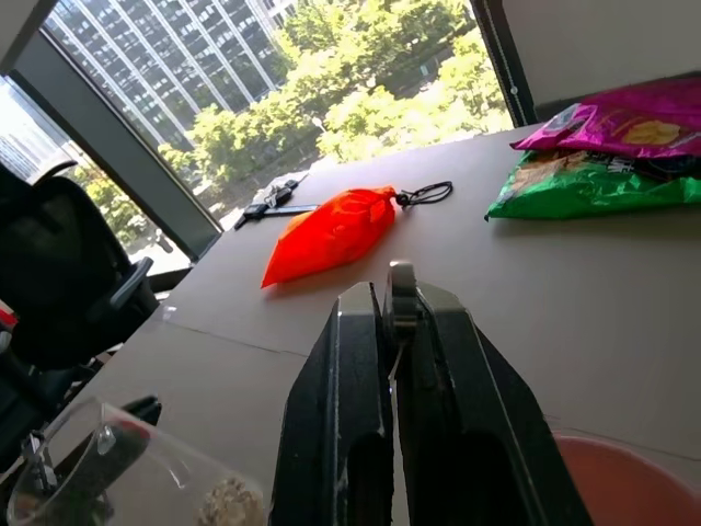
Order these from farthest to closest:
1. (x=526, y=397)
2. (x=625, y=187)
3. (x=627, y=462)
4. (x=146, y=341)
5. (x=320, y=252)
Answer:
(x=146, y=341) → (x=320, y=252) → (x=625, y=187) → (x=627, y=462) → (x=526, y=397)

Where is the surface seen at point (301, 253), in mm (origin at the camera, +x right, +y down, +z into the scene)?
(-61, -23, 543)

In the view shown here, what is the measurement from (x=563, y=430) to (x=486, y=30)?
0.593 m

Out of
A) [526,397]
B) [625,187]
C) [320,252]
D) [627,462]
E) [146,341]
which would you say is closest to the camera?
[526,397]

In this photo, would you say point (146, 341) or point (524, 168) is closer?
point (524, 168)

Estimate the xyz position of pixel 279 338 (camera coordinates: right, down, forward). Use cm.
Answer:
(-8.4, 7.9, 51.7)

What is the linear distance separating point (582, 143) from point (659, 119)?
0.196 ft

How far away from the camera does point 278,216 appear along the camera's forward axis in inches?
31.82

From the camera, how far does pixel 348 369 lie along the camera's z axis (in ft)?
0.214

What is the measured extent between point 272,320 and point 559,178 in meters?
0.361

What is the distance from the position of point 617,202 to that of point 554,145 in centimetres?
10.0

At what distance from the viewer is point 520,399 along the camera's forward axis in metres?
0.063

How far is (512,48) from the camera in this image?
0.619 metres

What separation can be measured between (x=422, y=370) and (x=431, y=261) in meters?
0.402

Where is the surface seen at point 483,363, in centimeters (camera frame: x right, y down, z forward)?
(2.1, 1.4, 6.7)

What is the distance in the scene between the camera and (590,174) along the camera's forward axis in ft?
1.236

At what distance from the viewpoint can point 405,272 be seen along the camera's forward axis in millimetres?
81

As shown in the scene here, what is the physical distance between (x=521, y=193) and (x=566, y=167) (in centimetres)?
4.5

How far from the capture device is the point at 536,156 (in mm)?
456

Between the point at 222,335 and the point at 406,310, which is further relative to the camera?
the point at 222,335

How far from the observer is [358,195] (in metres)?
0.529

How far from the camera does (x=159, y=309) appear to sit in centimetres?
84.6
